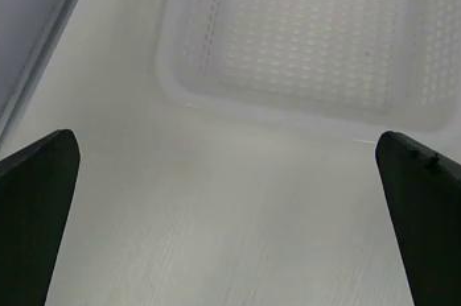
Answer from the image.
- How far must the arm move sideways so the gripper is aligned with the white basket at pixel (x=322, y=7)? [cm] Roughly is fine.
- Right by 9 cm.
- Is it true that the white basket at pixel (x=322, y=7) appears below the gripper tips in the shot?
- No.
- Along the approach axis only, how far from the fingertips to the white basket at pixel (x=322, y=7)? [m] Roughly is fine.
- 0.34 m.
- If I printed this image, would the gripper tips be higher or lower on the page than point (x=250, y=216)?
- Higher.
